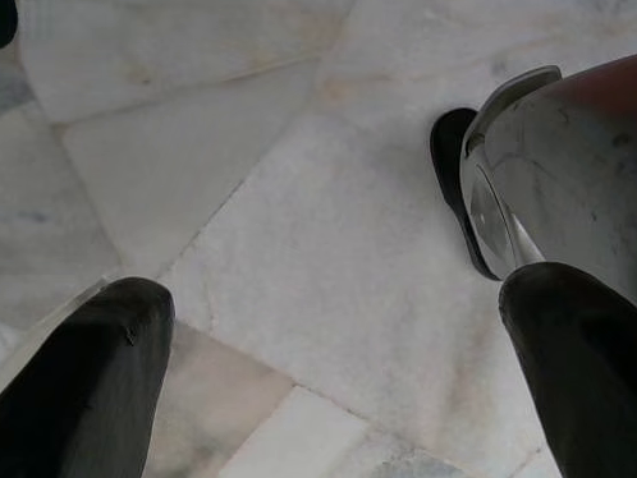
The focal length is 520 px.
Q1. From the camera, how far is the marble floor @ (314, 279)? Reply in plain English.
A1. Approximately 623 mm.

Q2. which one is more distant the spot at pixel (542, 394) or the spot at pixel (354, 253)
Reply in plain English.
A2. That would be the spot at pixel (354, 253).

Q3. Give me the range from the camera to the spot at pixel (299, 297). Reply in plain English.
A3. Close to 629 mm.

